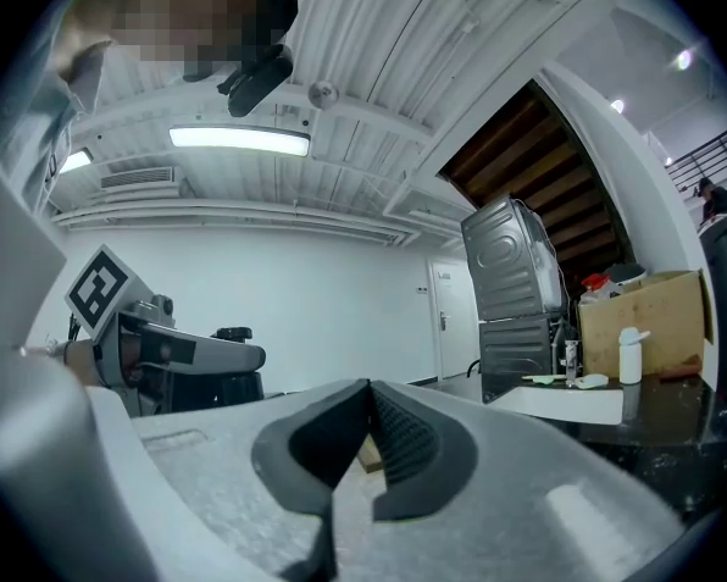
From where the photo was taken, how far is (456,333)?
2940mm

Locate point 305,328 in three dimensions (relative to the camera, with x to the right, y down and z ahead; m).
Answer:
(-0.703, 0.460, 2.164)

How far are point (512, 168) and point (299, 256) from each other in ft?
8.56

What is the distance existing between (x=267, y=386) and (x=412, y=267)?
262.6cm

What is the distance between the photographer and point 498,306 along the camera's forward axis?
1082 mm

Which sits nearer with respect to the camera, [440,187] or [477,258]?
[477,258]

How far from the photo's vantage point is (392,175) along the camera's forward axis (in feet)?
6.28

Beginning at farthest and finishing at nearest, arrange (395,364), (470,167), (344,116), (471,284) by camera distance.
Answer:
(471,284)
(395,364)
(470,167)
(344,116)

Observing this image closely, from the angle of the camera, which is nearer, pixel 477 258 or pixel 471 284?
pixel 477 258

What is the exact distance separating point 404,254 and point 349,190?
1312mm

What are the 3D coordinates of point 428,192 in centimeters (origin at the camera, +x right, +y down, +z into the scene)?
(74.8, -113.7, 190.0)

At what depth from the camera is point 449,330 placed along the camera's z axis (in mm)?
2898

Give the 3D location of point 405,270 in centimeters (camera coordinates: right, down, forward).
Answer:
(66.3, -32.7, 284.7)

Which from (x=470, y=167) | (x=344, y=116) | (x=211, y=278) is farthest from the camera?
(x=211, y=278)

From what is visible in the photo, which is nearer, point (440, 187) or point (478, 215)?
point (478, 215)

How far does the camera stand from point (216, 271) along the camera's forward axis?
1916 mm

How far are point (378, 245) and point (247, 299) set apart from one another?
1.97 m

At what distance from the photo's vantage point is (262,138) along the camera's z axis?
1.08 metres

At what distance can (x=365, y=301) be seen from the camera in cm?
250.7

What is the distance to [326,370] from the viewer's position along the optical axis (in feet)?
7.04

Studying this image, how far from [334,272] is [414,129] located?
1835 mm

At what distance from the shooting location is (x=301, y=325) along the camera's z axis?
2.16 meters

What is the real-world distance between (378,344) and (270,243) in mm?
1970
